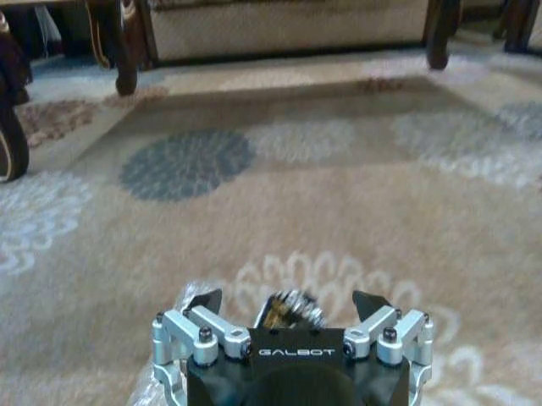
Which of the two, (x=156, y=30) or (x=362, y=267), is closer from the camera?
(x=362, y=267)

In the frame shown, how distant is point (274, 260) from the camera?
45.5 cm

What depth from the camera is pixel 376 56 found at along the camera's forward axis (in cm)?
156.8

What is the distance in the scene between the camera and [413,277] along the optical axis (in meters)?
0.408

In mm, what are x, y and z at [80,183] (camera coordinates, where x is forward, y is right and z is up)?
(693, -495, 45)

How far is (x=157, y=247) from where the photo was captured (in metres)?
0.499

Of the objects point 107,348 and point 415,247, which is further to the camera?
point 415,247

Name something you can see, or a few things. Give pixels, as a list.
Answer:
- wrapper (295, 313)

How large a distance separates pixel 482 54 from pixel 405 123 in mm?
986

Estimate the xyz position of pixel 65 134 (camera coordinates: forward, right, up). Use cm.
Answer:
(95.7, -73.5, 19.1)

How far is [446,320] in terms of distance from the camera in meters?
0.356

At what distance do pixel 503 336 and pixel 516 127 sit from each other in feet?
2.097

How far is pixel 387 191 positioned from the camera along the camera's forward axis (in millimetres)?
576

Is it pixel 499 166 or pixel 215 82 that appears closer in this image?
pixel 499 166

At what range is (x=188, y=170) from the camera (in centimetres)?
70.6

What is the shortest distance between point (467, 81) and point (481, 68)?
201 mm

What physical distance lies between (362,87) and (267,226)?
824mm

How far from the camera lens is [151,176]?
2.294 feet
